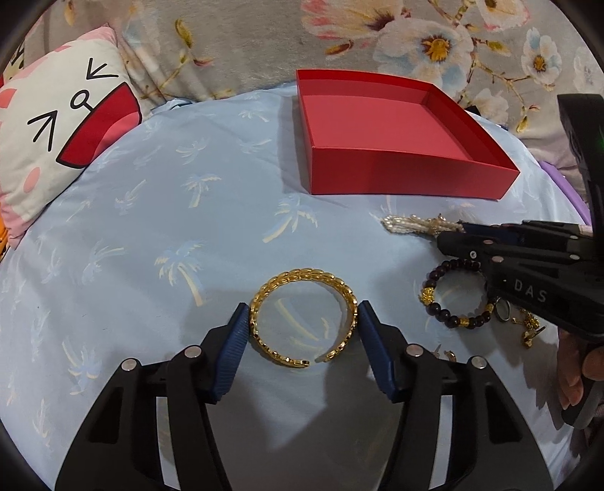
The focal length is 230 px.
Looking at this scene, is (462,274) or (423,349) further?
(462,274)

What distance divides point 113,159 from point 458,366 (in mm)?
428

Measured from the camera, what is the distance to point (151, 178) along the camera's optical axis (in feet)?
0.703

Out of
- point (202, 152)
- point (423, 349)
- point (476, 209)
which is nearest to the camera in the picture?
point (423, 349)

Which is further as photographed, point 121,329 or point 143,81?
point 143,81

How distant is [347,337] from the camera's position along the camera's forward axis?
115mm

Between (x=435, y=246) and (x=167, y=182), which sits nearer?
(x=435, y=246)

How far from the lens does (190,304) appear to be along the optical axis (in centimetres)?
12.6

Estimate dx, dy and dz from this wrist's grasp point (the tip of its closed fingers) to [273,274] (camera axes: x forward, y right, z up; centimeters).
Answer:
(1.2, -1.7, 1.6)

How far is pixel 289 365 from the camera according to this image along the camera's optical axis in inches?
4.16

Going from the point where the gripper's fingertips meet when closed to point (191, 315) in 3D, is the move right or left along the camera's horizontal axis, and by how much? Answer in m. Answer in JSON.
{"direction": "left", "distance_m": 0.065}

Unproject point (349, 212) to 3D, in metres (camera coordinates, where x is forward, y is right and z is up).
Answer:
(0.181, 0.038, 0.026)

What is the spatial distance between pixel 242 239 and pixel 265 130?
0.174 meters

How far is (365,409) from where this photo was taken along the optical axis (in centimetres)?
9.1

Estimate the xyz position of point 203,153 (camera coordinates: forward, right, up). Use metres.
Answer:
(0.237, -0.114, 0.107)

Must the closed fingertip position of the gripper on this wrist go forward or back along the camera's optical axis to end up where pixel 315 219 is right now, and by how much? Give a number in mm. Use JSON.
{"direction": "forward", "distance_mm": 44}

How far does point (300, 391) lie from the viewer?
3.87 inches

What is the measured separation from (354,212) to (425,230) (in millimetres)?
59

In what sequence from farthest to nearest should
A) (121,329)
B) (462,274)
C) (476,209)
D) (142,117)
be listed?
(142,117) → (476,209) → (462,274) → (121,329)

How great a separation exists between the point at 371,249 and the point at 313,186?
0.070 metres

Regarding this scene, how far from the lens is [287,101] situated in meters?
0.323

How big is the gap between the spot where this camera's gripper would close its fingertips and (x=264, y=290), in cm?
2.3

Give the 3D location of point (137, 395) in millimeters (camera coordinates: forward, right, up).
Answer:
(47, -51, -47)

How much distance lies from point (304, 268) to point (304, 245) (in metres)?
0.019

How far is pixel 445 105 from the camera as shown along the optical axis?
0.271 meters

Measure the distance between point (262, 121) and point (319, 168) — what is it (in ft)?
0.556

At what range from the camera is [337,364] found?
10.8cm
